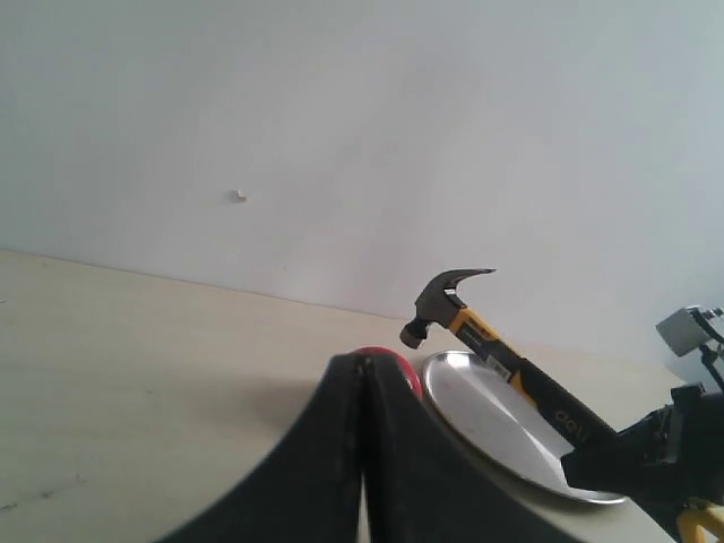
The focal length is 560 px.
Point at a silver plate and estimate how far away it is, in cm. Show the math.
Location: (473, 398)
Opposite edges: (430, 357), (579, 500)
Size in pixels = sqrt((579 - 430)^2 + (500 - 357)^2) = 207 px
Actual size ≈ 23.0 cm
Distance from the camera = focal length * actual size / size in pixels = 560 * 23.0 / 207 = 62.2 cm
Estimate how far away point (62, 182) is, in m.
0.612
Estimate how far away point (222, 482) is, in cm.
42.1
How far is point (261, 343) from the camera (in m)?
0.633
